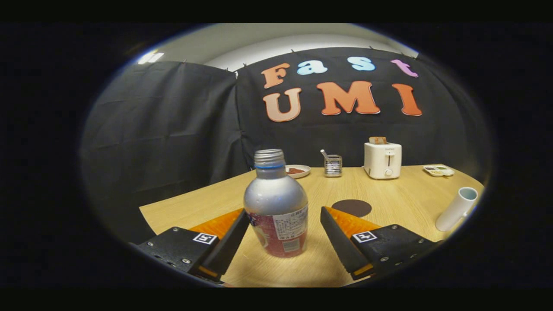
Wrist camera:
| depth reading for pixel (237,149) | 983 mm |
| pixel (199,119) camera range | 739 mm |
| pixel (288,180) compared to pixel (283,130), nearer | pixel (288,180) |
| dist pixel (161,172) to pixel (371,96) | 1187 mm |
| pixel (161,172) range from camera | 582 mm |
| how much farther pixel (255,112) is than pixel (371,96) | 394 mm |
